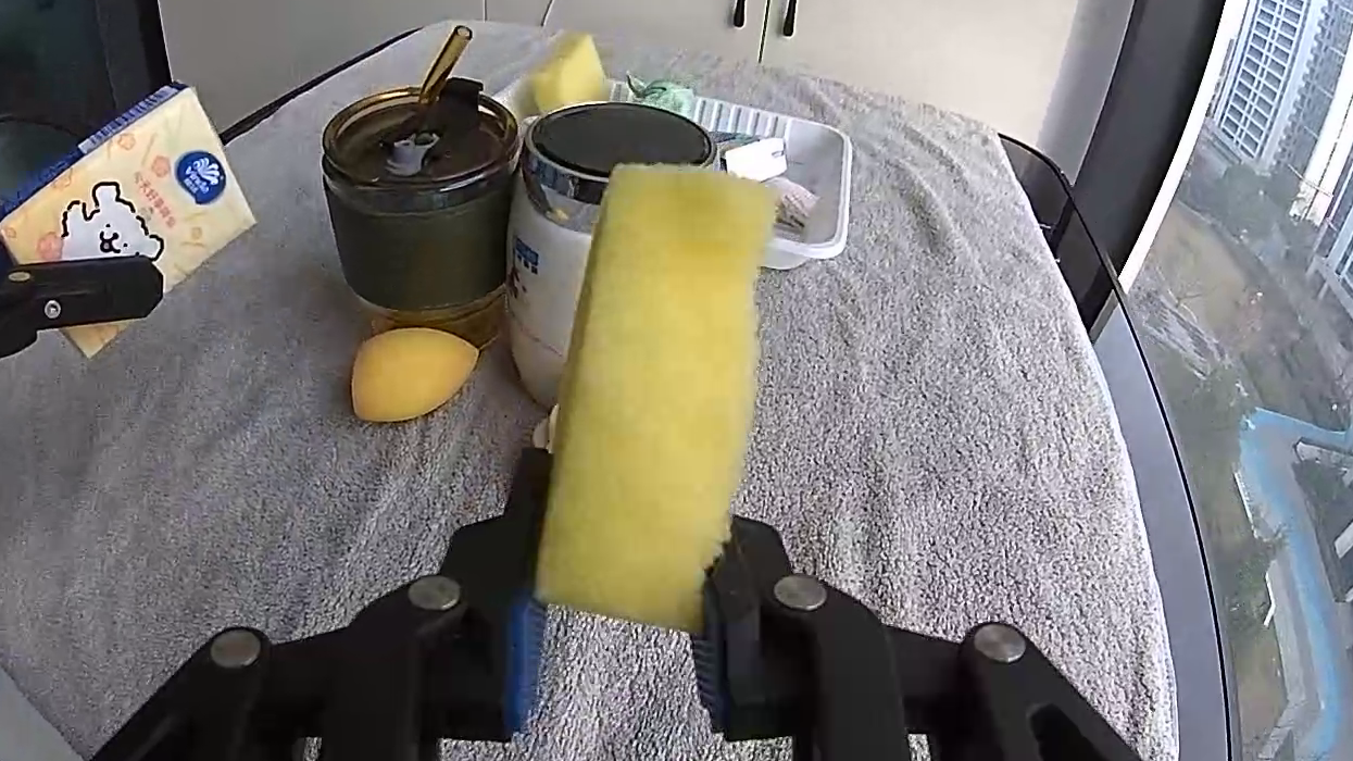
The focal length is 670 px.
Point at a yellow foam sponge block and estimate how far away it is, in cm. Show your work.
Pixel: (659, 382)
Edge pixels: (565, 374), (753, 412)
Span in pixels = √((753 - 565)² + (412 - 374)²) = 192 px
Real span ≈ 2.6 cm
Depth = focal length · real span / span in pixels = 670 · 2.6 / 192 = 9.1 cm
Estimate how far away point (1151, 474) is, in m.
0.27
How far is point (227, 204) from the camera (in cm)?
18.0
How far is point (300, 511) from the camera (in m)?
0.24
